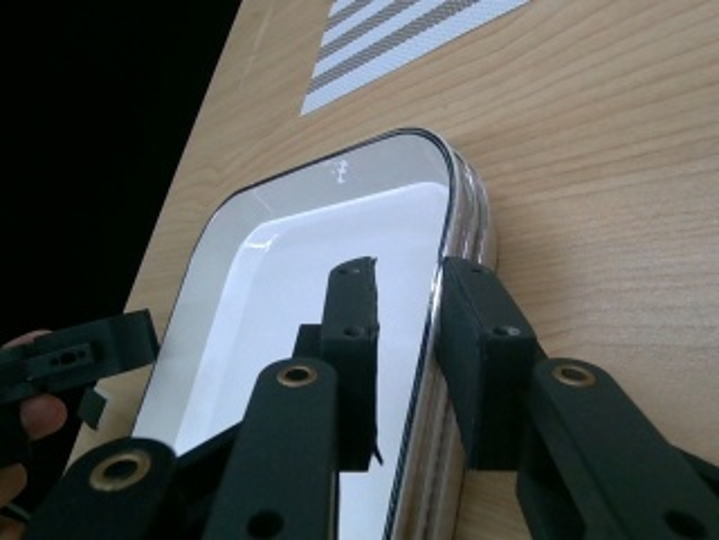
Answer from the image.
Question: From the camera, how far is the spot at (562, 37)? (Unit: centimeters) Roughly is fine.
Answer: It's roughly 16 cm from the lens.

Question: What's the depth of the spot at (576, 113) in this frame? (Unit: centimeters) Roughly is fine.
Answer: I'd say 14 cm.

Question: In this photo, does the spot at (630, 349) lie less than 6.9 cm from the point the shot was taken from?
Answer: No.

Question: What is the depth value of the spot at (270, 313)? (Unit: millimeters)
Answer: Somewhere near 207 mm.

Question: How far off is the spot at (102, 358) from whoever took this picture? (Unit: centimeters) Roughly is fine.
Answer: The camera is 19 cm from the spot at (102, 358).

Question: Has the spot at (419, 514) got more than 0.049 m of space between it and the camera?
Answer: Yes.

